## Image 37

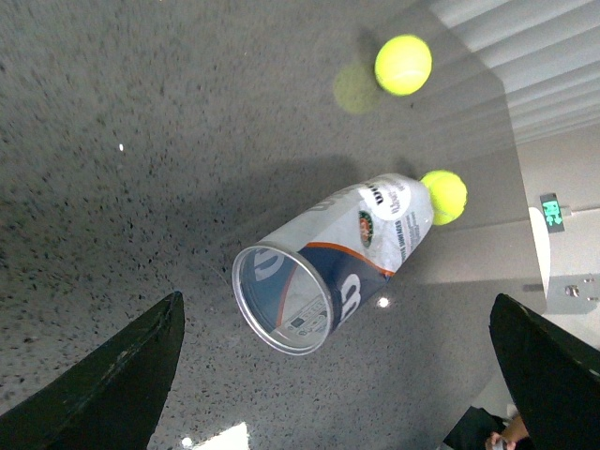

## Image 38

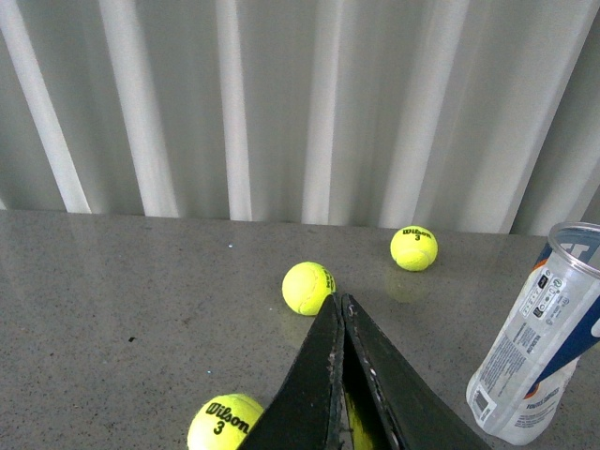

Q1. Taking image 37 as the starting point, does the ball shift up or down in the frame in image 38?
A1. down

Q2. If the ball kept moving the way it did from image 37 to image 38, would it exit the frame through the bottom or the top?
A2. the bottom

